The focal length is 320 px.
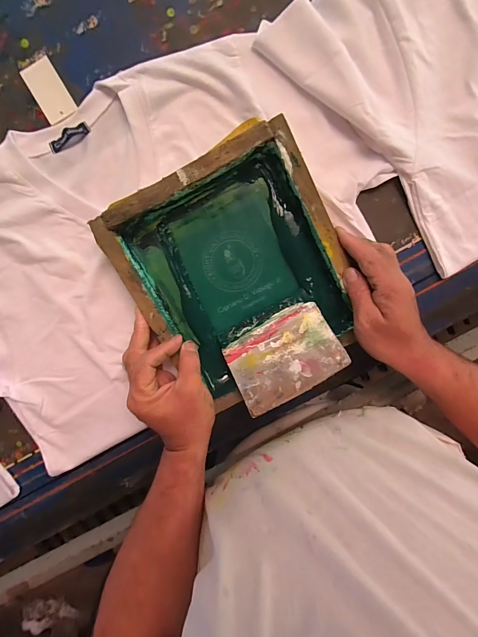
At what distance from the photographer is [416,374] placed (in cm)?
33.9

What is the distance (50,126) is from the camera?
0.384 m

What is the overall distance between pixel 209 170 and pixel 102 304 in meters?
0.214

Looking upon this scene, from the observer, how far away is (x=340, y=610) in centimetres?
19.8

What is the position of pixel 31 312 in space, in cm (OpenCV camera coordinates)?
(-26.7, -0.8, 41.0)

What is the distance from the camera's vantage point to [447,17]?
1.178 feet

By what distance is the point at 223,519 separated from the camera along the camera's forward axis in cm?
31.8

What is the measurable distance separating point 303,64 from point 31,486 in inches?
25.36

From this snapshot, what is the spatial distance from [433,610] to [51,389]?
442 mm

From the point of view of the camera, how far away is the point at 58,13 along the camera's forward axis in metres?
0.373

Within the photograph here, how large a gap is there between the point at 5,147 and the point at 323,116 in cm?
37.8

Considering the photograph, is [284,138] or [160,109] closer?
[284,138]

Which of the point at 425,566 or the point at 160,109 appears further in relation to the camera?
the point at 160,109

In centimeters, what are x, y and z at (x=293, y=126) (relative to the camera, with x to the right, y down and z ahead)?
(6.4, -22.7, 37.8)

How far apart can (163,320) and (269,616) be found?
0.913 ft

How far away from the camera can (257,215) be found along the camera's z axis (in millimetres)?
387

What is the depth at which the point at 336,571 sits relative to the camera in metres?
0.220

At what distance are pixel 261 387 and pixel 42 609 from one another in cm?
194.9

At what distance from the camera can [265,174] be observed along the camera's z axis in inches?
14.81

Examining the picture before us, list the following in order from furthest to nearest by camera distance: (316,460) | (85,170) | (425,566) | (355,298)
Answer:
(85,170), (355,298), (316,460), (425,566)

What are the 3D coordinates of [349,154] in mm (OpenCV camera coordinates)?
(131, -196, 380)

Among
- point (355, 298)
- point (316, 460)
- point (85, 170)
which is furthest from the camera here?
point (85, 170)

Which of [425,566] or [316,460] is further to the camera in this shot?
[316,460]
